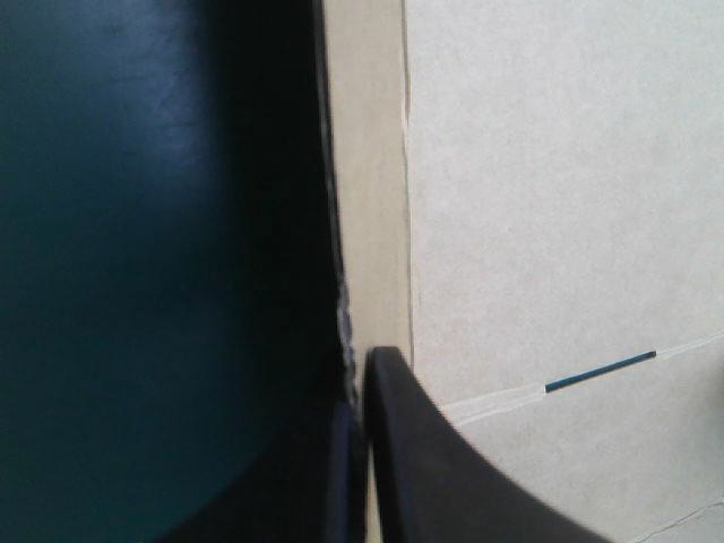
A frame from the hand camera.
Query: From the camera, how far is point x=157, y=321? Use a full sentence.
Result: Point x=157, y=321 appears at a camera distance of 0.164 metres.
Query: How far does the box at x=543, y=226 lie from the point of view of this shot? Use a full sentence.
Result: The box at x=543, y=226 has a depth from the camera of 0.211 metres.
Query: Has point x=670, y=191 got more than 0.12 metres of space between it and the camera? Return a boolean.
Result: True
Query: Quick sanity check: point x=510, y=206 more than 0.3 metres out from the camera? Return a boolean.
Result: False
